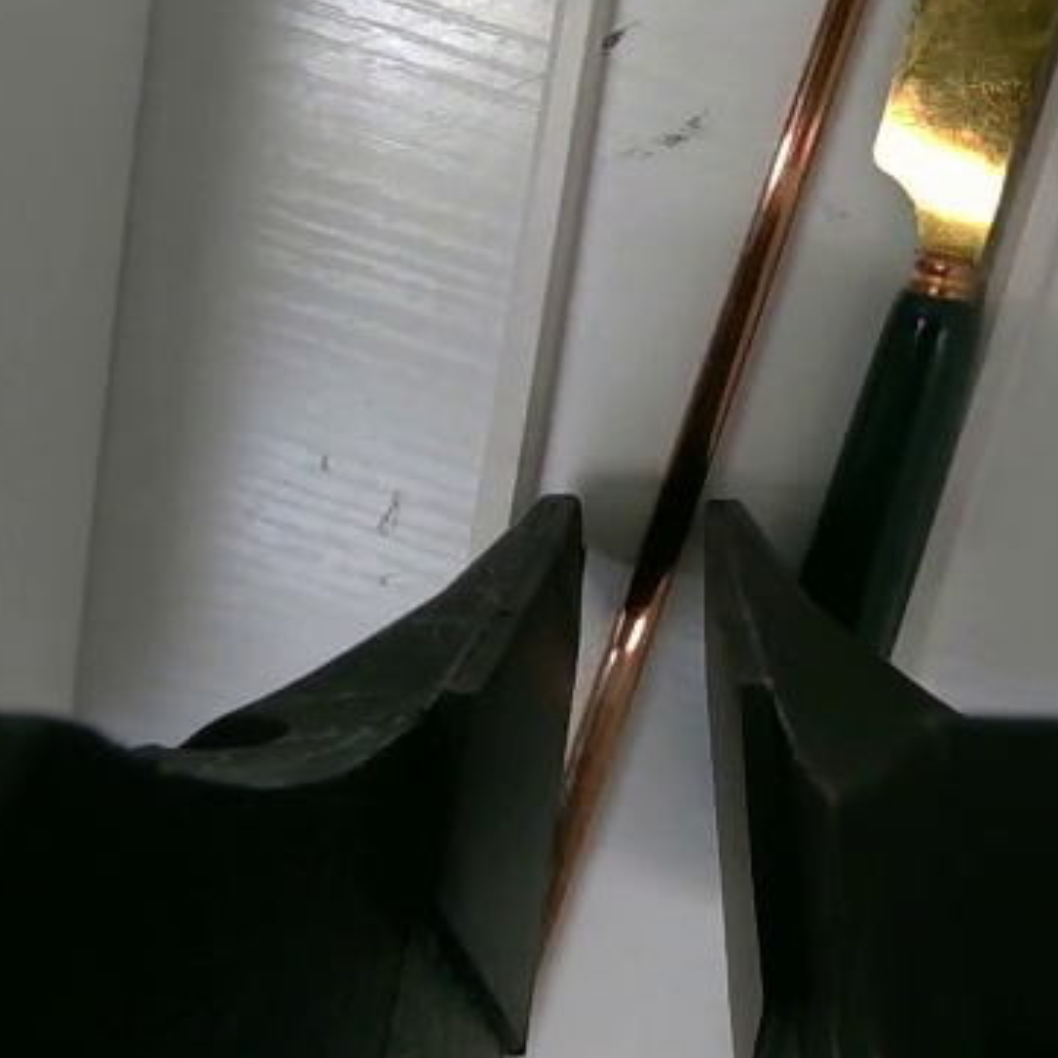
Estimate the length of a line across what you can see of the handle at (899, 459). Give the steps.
Actual size ≈ 1.3 cm
Edges: (844, 442), (945, 474)
Size in pixels = √((945 - 844)² + (474 - 442)²) = 106 px
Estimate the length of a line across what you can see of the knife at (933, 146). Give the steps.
Actual size ≈ 1.6 cm
Edges: (877, 132), (1016, 168)
Size in pixels = √((1016 - 877)² + (168 - 132)²) = 144 px
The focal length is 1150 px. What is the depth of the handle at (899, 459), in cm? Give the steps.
Depth = focal length · actual size / size in pixels = 1150 · 1.3 / 106 = 14.1 cm
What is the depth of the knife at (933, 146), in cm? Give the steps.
Depth = focal length · actual size / size in pixels = 1150 · 1.6 / 144 = 12.8 cm
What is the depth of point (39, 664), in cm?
15.1
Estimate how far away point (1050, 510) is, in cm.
14.8
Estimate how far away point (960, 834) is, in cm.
3.6
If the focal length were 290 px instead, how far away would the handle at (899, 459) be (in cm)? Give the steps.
Depth = focal length · actual size / size in pixels = 290 · 1.3 / 106 = 3.6 cm
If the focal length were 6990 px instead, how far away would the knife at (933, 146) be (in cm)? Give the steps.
Depth = focal length · actual size / size in pixels = 6990 · 1.6 / 144 = 77.7 cm
